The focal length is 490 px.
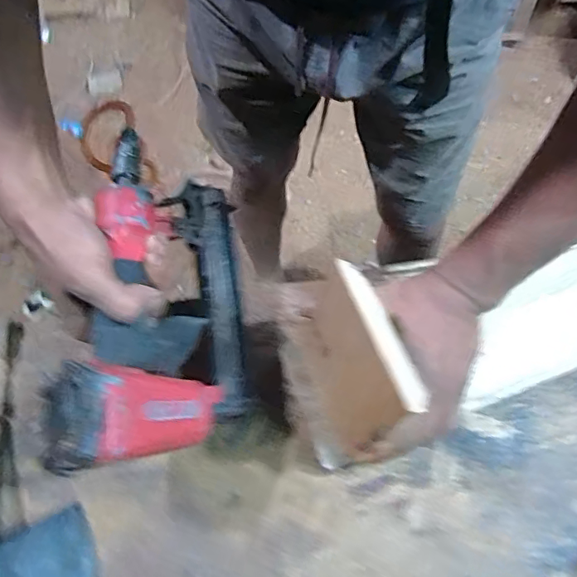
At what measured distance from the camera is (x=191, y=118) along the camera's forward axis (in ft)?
4.869

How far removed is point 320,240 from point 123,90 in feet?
2.879

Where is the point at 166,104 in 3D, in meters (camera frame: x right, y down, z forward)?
(-0.386, -0.582, 1.501)

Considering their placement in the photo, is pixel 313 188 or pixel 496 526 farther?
pixel 313 188

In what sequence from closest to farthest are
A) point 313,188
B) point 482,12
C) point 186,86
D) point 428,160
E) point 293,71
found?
point 482,12, point 293,71, point 428,160, point 313,188, point 186,86

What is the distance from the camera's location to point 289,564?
398mm

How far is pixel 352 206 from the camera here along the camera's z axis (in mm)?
1328

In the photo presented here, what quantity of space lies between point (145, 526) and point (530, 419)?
0.355 m

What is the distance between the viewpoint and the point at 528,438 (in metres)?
0.465

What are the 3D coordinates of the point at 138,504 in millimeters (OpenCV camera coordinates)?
(-124, 177, 407)

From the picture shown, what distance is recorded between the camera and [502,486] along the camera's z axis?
446 mm

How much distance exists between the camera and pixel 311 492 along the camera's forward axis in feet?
1.390

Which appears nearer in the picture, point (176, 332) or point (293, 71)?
point (176, 332)

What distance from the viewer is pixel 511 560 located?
0.420m

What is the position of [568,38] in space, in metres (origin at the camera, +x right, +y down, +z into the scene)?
(0.931, -0.837, 1.646)

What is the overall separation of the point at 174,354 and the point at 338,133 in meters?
1.141

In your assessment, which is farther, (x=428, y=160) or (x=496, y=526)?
(x=428, y=160)

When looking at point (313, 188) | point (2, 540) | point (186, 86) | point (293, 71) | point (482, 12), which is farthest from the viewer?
point (186, 86)

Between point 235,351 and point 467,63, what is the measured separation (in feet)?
1.276

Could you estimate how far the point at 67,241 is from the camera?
320mm

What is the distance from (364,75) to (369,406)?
353 mm

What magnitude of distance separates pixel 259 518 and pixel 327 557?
2.38 inches

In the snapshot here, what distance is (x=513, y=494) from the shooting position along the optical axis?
0.444 m
